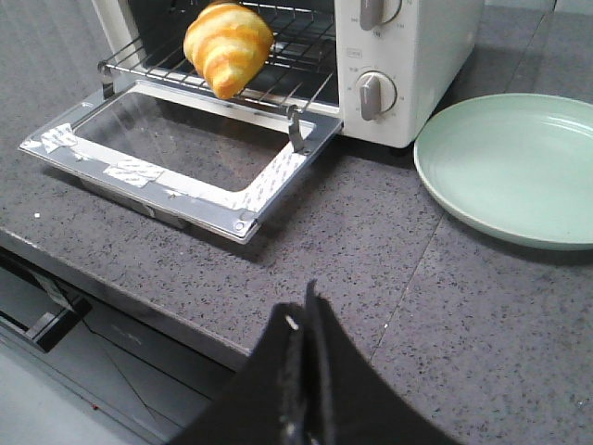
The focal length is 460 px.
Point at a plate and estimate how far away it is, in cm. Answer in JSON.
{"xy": [503, 159], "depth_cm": 41.4}
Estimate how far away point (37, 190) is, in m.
0.46
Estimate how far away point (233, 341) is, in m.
0.31
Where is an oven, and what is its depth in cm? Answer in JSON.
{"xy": [363, 69], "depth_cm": 36.9}
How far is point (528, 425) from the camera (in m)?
0.26
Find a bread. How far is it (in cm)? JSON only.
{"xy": [227, 42], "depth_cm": 39.9}
